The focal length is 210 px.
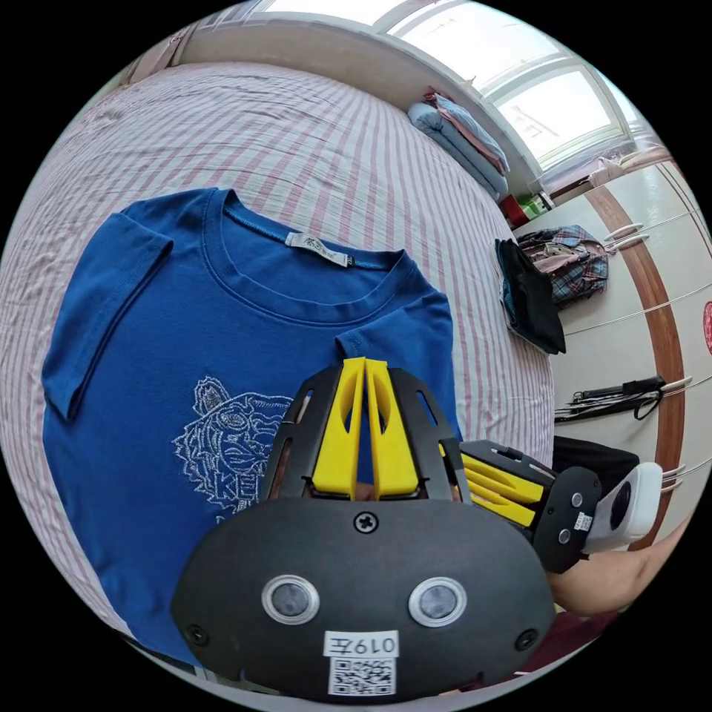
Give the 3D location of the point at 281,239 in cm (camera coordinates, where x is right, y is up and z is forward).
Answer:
(-15.9, 24.9, 37.3)

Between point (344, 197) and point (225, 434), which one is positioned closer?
point (225, 434)

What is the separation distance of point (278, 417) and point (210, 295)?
23.8 centimetres

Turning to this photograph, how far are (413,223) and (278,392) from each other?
2.284 feet

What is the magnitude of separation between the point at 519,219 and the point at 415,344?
3733 mm

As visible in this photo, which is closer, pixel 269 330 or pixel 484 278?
pixel 269 330

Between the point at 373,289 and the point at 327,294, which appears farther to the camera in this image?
the point at 373,289

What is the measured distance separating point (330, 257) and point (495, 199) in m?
2.489

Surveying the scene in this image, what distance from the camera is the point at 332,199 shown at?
469 mm

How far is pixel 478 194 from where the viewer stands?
3.831ft

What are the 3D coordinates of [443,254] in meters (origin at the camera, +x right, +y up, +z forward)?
(0.316, 0.393, 0.684)

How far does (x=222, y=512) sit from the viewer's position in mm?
232

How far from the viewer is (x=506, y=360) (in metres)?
0.776

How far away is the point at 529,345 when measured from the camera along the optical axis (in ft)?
3.200

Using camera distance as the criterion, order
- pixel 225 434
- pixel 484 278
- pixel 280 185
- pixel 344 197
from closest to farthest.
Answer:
pixel 225 434 → pixel 280 185 → pixel 344 197 → pixel 484 278

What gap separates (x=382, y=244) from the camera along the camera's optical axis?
1.744ft

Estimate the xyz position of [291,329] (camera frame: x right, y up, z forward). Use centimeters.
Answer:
(-11.9, 5.5, 36.0)

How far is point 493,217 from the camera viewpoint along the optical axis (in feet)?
3.967

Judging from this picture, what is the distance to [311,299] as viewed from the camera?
391mm

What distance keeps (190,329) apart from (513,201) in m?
4.207

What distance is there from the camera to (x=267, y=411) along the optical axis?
12.20 inches

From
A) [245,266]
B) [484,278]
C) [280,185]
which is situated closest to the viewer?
[245,266]

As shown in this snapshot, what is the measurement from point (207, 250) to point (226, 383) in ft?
0.823
